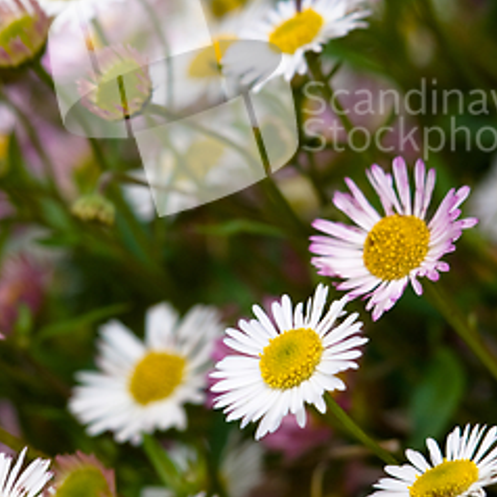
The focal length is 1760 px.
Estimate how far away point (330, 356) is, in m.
0.188
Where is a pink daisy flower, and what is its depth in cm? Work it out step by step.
Location: (389, 237)
Edge pixels: (328, 276), (468, 188)
Apparent size = sqrt((468 - 328)**2 + (276 - 188)**2) = 165 px
True size ~ 1.8 cm
Depth = focal length * true size / apparent size = 1760 * 1.8 / 165 = 19.2 cm
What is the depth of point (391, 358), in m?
0.242
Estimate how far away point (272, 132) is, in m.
0.228
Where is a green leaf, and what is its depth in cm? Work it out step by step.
Location: (437, 395)
Edge pixels: (420, 441), (454, 353)
Apparent size = sqrt((454 - 420)**2 + (441 - 353)**2) = 94 px
True size ~ 1.2 cm
Depth = focal length * true size / apparent size = 1760 * 1.2 / 94 = 22.5 cm
